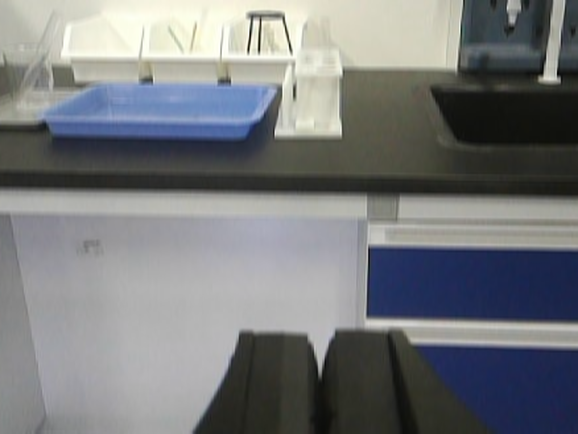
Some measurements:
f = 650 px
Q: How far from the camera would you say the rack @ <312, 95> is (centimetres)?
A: 95.5 centimetres
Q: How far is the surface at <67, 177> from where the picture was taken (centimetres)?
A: 82.4 centimetres
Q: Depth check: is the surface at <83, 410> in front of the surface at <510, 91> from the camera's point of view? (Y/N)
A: N
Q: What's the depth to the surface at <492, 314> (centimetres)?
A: 86.7 centimetres
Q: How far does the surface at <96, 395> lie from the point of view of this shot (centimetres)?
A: 141.8 centimetres
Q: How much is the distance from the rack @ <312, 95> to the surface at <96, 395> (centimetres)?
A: 84.8 centimetres
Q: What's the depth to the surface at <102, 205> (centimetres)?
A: 84.5 centimetres
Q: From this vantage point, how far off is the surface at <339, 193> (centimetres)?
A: 80.4 centimetres
